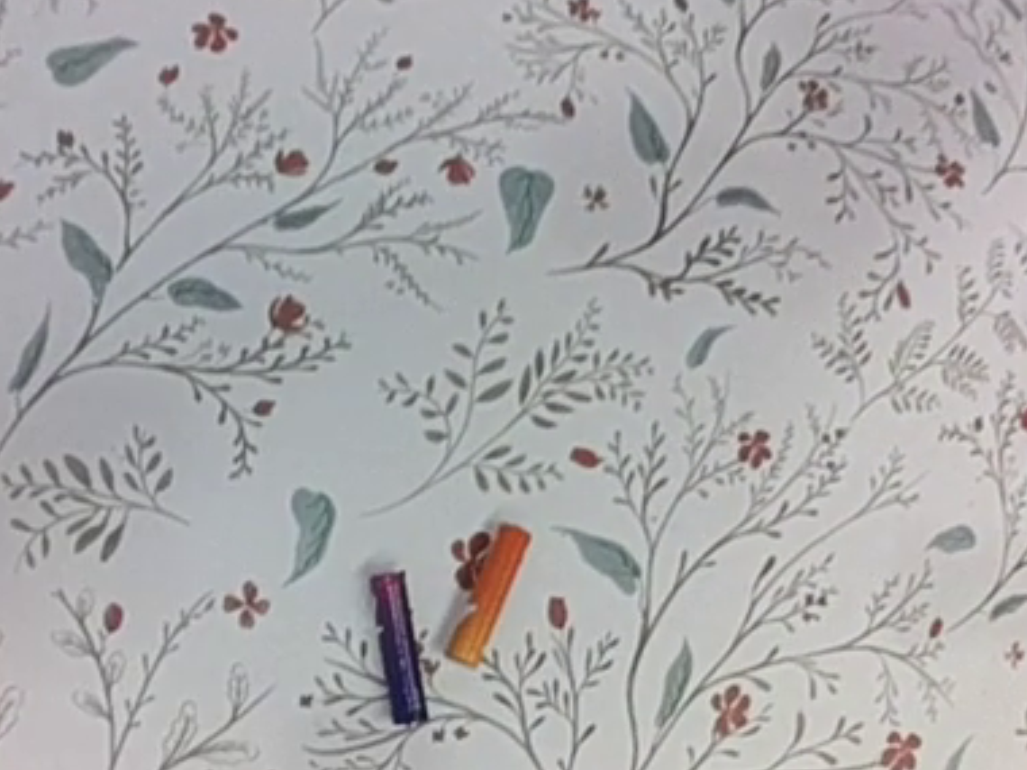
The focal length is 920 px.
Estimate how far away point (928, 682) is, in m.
0.301
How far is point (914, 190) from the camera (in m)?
0.366
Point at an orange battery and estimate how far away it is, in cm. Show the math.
Pixel: (501, 568)
Edge pixels: (460, 663), (517, 528)
Size in the image = √((517 − 460)² + (663 − 528)²) = 147 px
Physical size ≈ 4.2 cm
Distance from the camera = focal length × physical size / size in the image = 920 × 4.2 / 147 = 26.3 cm
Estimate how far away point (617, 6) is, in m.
0.348
